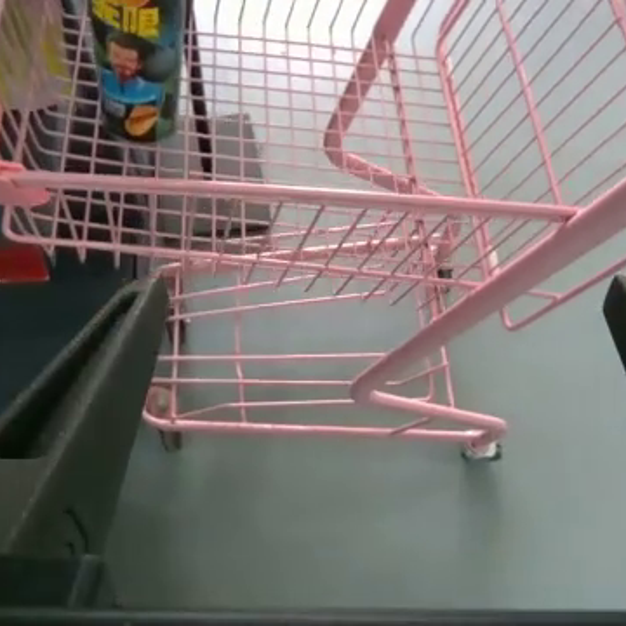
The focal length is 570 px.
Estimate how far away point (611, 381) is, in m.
1.154
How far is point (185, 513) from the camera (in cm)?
94.3
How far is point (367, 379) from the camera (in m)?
0.614
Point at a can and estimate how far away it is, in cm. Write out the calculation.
Location: (136, 25)
Edge pixels: (98, 71), (179, 71)
Apparent size = 179 - 98 = 81 px
Real size ≈ 6.0 cm
Distance from the camera = focal length * real size / apparent size = 570 * 6.0 / 81 = 42.2 cm
